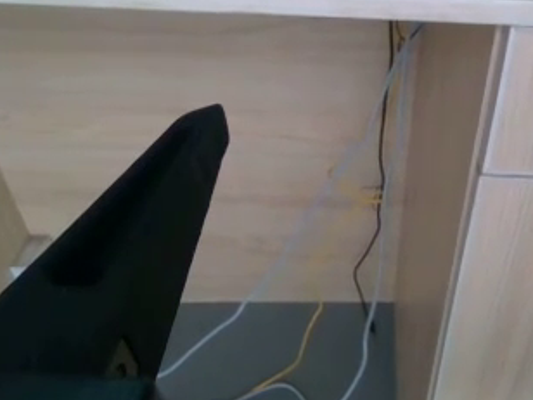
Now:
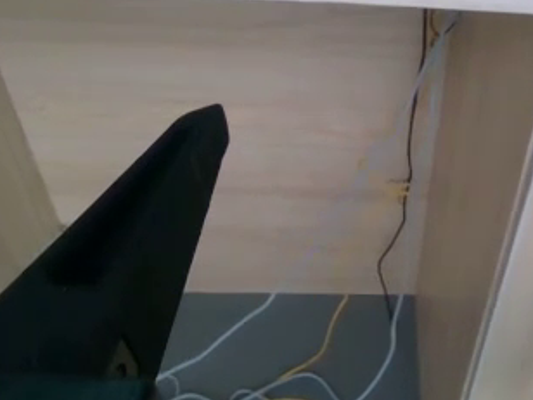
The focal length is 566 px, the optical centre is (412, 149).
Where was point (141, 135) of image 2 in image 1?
[107, 144]
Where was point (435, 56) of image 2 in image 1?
[402, 60]
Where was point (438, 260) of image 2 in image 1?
[408, 270]
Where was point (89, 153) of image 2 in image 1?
[55, 162]
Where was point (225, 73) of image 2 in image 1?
[192, 81]
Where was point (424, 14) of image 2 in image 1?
[390, 19]
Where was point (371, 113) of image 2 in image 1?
[340, 119]
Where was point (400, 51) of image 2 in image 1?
[367, 56]
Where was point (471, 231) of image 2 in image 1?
[431, 242]
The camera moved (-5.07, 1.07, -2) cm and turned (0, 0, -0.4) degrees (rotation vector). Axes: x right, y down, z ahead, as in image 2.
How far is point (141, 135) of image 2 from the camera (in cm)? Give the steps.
Match in image 1: (107, 144)
Lens distortion: small
Corrected for the turn = (107, 144) rotated by (0, 0, 0.4) degrees = (107, 142)
Disparity in x = 107 − 141 = -34 px
Pixels from centre = 107 − 412 = -305 px
Depth = (focal length × move right − pixels from centre × move ahead) ÷ disparity = (566 × (-5.07) − (-305) × (-2)) ÷ (-34) = (-2869.62 − 610) ÷ (-34) = -3479.62 ÷ (-34) = 102.3 cm
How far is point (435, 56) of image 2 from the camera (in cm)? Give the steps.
Match in image 1: (402, 60)
Lens distortion: small
Corrected for the turn = (402, 60) rotated by (0, 0, 0.4) degrees = (403, 60)
Disparity in x = 403 − 435 = -32 px
Pixels from centre = 403 − 412 = -9 px
Depth = (focal length × move right − pixels from centre × move ahead) ÷ disparity = (566 × (-5.07) − (-9) × (-2)) ÷ (-32) = (-2869.62 − 18) ÷ (-32) = -2887.62 ÷ (-32) = 90.2 cm
